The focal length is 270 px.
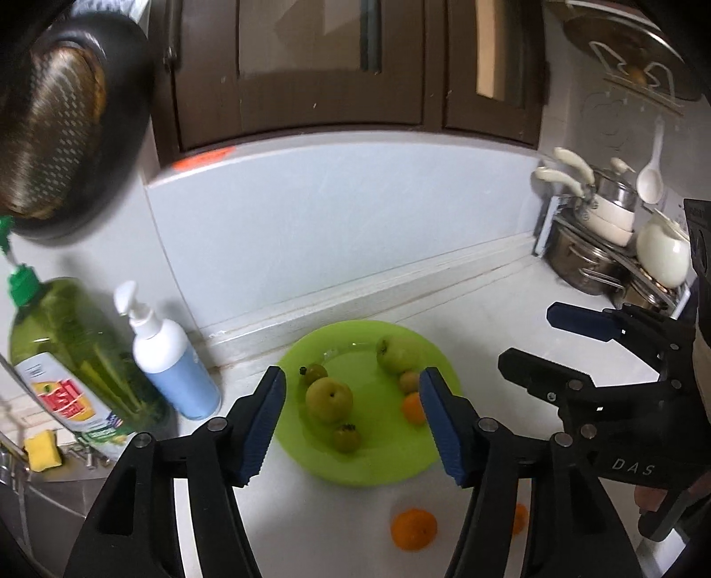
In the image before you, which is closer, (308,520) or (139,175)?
(139,175)

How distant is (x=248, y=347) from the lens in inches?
13.40

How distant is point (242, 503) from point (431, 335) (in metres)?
0.327

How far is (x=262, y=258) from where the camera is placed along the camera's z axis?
29.4 centimetres

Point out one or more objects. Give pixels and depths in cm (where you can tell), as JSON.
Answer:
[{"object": "lime-green plate", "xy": [378, 463], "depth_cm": 23.5}, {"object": "yellow sponge", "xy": [42, 451]}, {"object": "white-and-blue pump bottle", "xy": [171, 360], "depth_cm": 20.2}, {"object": "green detergent bottle", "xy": [76, 356]}]

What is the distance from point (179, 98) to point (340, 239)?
26.7cm

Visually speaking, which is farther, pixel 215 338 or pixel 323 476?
pixel 215 338

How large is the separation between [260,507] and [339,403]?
0.140m

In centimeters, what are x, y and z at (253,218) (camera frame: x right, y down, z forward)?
(-10.3, -8.7, 26.1)

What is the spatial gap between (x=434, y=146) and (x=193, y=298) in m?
0.353

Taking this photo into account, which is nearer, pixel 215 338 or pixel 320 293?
pixel 215 338

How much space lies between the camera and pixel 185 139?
224 mm

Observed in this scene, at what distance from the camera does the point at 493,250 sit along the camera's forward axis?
0.490 metres

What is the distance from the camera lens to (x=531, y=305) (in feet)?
1.422

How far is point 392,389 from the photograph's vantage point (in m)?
0.310

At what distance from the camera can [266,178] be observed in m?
0.242

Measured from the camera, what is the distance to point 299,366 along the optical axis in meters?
0.323

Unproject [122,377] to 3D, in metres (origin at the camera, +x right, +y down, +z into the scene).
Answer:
(-0.210, 0.069, 0.177)
